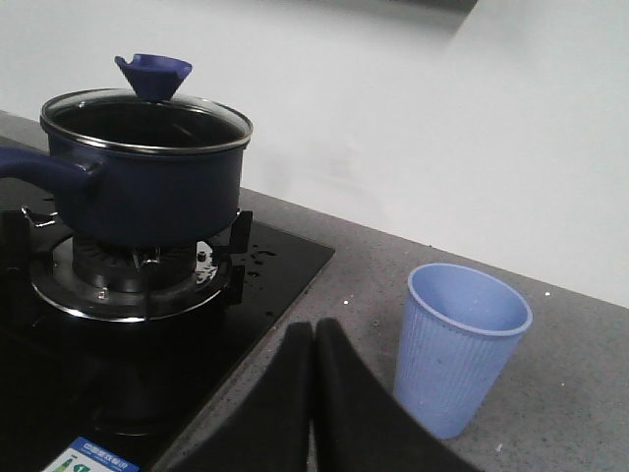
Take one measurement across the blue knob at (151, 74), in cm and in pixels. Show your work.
True size ≈ 3.9 cm
Endpoints: (149, 101), (154, 55)
Size in pixels = sqrt((154 - 149)^2 + (101 - 55)^2) = 46 px
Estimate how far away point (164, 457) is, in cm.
29.7
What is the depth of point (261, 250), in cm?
54.4
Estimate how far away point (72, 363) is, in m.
0.350
